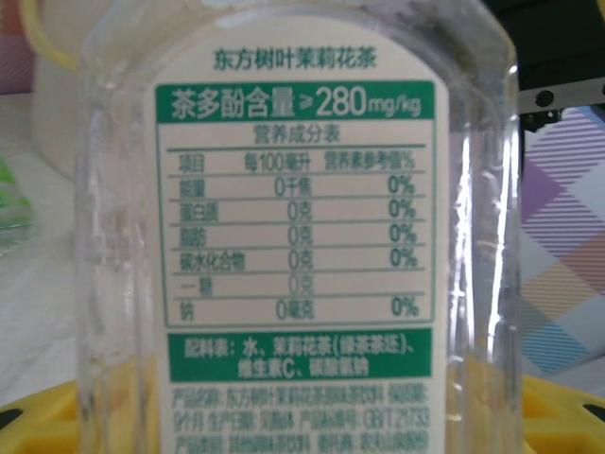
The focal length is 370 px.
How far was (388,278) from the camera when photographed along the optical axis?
0.190 feet

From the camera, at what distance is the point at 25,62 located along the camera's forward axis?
52.7 centimetres

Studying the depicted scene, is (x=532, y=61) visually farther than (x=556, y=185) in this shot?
No

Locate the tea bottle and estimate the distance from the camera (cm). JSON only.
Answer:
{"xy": [298, 228], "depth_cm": 5.8}

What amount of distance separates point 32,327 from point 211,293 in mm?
375

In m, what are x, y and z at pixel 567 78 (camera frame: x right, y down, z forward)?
(0.100, -0.055, 0.136)

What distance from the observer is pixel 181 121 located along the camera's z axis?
57 mm

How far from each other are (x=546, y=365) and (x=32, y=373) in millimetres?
808

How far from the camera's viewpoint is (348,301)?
5.8 centimetres

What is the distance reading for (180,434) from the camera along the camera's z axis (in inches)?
2.16

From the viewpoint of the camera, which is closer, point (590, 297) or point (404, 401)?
point (404, 401)

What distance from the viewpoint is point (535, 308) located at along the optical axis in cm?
66.3

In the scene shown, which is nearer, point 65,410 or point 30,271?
point 65,410

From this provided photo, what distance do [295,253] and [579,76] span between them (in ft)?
0.461

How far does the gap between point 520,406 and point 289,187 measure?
0.181ft

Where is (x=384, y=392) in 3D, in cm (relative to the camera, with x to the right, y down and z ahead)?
(1.3, 2.5, 5.6)

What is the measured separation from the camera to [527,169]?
1.898ft

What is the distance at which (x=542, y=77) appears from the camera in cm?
14.0
